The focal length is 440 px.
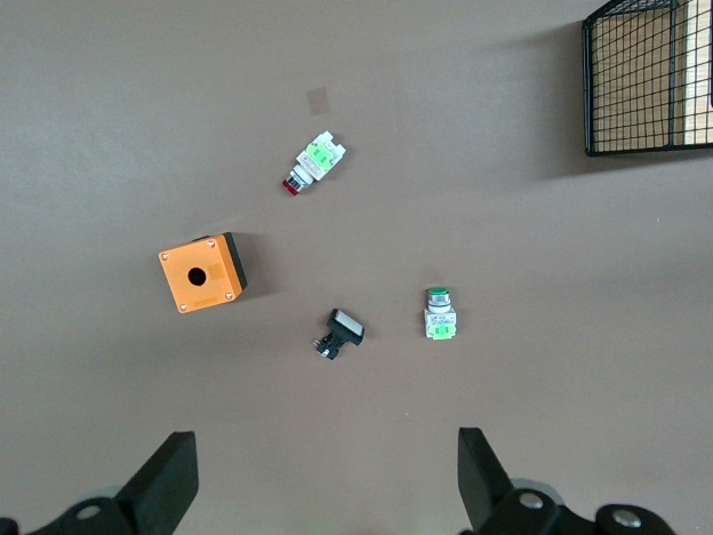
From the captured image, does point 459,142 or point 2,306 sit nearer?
point 459,142

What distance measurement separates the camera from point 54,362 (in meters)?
0.613

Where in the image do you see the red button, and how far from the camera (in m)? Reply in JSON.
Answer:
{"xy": [314, 165], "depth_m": 0.529}

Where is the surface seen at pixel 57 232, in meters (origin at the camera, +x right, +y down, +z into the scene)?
(-0.389, -0.045, 0.574)

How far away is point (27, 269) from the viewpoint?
23.03 inches

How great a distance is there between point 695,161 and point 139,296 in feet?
2.422

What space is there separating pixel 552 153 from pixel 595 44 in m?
0.132

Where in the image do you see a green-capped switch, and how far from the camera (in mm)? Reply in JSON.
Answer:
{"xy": [439, 314], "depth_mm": 570}

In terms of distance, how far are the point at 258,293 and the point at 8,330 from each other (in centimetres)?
35.1

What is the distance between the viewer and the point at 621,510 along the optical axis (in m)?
0.098

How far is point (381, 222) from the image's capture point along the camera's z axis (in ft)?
1.869

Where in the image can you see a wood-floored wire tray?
(651, 72)

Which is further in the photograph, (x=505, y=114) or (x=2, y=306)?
(x=2, y=306)

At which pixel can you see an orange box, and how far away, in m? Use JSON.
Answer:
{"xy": [198, 273], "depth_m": 0.525}

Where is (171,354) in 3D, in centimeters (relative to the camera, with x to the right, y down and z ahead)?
(-25.5, 12.1, 61.0)

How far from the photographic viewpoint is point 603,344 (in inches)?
23.76

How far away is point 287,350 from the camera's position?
608 millimetres

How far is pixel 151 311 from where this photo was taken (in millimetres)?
597

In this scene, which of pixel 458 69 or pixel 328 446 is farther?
pixel 328 446

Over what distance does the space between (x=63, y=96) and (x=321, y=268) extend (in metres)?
0.378

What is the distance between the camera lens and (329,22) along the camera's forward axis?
520 mm
